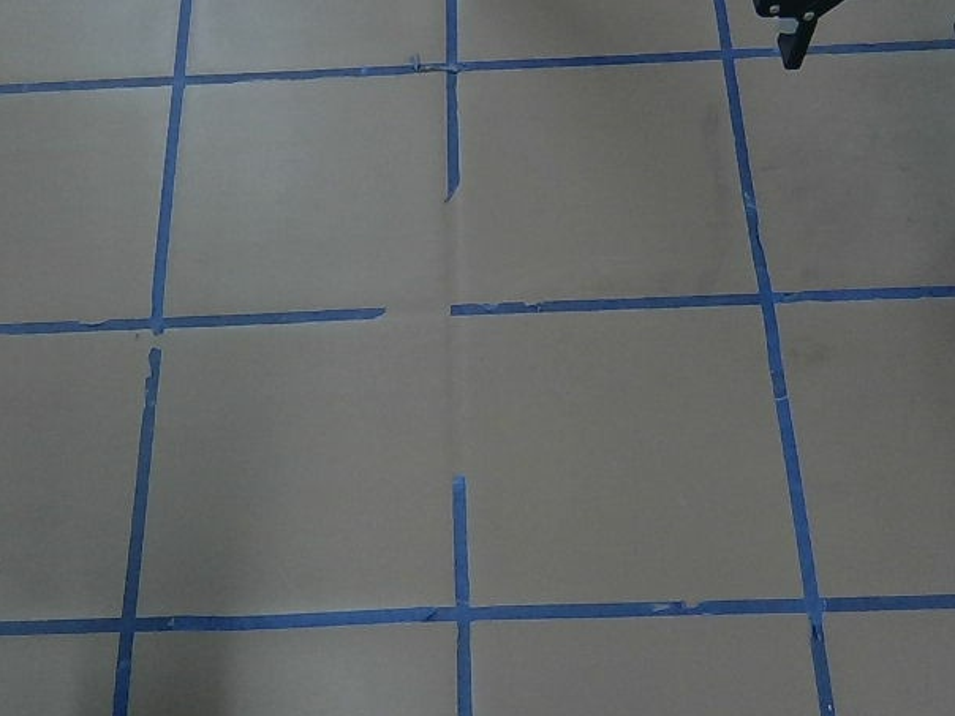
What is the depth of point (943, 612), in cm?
76.8
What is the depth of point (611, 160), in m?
0.938
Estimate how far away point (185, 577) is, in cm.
80.5
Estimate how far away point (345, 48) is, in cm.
99.4
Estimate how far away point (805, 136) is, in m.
0.937
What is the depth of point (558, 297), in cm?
88.0
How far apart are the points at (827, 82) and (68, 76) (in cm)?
67.1
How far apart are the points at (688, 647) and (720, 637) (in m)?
0.023
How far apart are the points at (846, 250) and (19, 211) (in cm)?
69.0
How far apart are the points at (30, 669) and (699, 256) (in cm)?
59.5
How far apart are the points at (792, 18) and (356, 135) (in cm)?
48.5
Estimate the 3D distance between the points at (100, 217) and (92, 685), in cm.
38.6
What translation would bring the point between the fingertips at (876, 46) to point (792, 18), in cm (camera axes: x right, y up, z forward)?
-5.4, 0.5, -3.3
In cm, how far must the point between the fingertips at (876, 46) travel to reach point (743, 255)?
33.2
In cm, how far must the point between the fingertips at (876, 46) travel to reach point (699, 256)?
33.4
